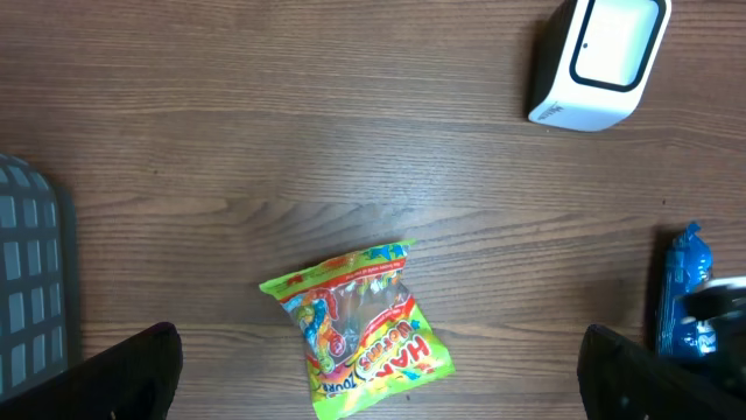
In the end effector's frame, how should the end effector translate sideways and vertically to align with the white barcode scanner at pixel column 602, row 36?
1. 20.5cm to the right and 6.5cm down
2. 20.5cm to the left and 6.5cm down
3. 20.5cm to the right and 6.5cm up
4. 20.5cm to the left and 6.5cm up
3. 20.5cm to the right and 6.5cm up
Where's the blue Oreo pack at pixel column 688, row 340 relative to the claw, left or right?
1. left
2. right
2. right
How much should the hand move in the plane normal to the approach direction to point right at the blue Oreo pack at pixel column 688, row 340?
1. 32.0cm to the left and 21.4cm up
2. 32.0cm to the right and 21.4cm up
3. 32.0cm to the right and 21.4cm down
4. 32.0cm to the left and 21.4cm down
3. 32.0cm to the right and 21.4cm down
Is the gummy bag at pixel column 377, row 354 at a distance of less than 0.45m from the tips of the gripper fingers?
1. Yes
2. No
1. Yes
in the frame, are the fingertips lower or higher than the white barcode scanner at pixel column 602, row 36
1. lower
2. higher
1. lower
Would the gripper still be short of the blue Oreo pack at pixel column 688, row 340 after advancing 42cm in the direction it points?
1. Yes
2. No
2. No
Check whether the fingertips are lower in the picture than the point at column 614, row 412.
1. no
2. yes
1. no
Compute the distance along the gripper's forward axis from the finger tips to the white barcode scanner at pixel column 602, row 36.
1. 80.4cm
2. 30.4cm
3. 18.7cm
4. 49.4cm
2. 30.4cm
